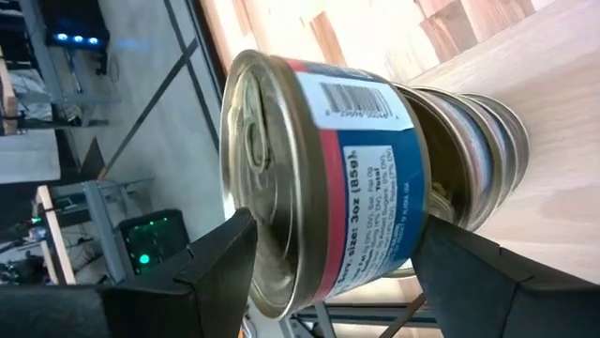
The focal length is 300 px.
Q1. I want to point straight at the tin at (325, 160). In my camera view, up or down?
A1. up

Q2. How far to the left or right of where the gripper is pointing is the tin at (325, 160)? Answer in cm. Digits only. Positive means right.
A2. -0.4

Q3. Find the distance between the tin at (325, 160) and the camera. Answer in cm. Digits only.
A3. 7.6

